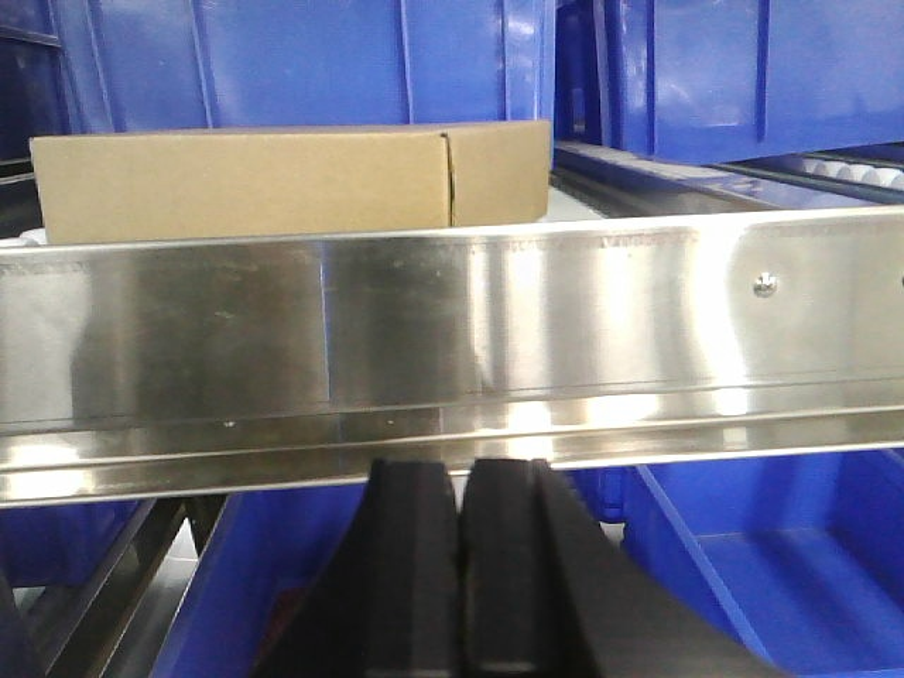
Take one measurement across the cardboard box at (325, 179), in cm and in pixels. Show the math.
Actual size ≈ 26.3 cm
Edge pixels: (39, 191), (550, 171)
Size in pixels = √((550 - 39)² + (191 - 171)²) = 511 px
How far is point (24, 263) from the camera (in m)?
0.23
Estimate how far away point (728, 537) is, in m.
0.95
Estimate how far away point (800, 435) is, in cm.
28.0
